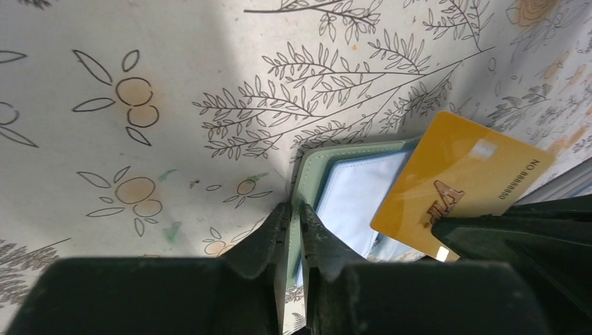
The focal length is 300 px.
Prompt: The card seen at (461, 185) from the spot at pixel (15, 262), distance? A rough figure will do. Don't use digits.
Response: nineteen centimetres

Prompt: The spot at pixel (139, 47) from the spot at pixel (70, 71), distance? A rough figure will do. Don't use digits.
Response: two centimetres

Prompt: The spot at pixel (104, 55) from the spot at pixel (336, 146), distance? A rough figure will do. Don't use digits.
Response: nine centimetres

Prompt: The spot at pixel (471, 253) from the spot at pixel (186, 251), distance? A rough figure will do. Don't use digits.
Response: fifteen centimetres

